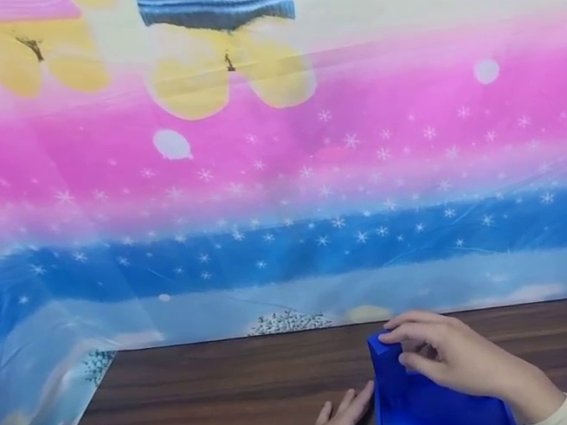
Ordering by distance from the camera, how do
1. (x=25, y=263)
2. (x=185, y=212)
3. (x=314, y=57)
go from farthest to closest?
(x=25, y=263)
(x=185, y=212)
(x=314, y=57)

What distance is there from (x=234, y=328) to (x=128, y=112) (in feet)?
1.219

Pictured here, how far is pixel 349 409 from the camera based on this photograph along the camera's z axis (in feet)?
1.600

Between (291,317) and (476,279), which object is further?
(291,317)

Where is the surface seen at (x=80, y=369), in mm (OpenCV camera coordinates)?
(-308, 275, 742)

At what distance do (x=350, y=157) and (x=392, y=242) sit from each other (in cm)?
14.6

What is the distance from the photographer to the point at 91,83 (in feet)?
1.655

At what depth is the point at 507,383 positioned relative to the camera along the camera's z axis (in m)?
0.361

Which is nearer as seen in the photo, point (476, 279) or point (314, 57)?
point (314, 57)

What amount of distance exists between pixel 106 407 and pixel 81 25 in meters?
0.528

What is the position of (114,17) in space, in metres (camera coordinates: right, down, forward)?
(-0.151, -0.201, 0.472)

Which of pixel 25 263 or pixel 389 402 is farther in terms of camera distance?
pixel 25 263

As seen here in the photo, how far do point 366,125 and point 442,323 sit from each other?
0.874ft

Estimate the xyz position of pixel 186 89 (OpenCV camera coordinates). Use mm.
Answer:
(-96, -141, 503)

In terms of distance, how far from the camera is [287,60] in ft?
1.569

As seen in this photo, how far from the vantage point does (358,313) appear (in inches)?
25.78

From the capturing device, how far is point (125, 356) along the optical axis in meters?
0.738

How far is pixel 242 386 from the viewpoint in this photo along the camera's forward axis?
0.619 meters

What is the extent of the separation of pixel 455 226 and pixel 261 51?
0.335 meters

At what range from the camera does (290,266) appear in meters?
0.623

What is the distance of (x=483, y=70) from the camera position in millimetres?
460

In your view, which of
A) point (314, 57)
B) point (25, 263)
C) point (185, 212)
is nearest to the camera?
point (314, 57)

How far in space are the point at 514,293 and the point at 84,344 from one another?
679mm
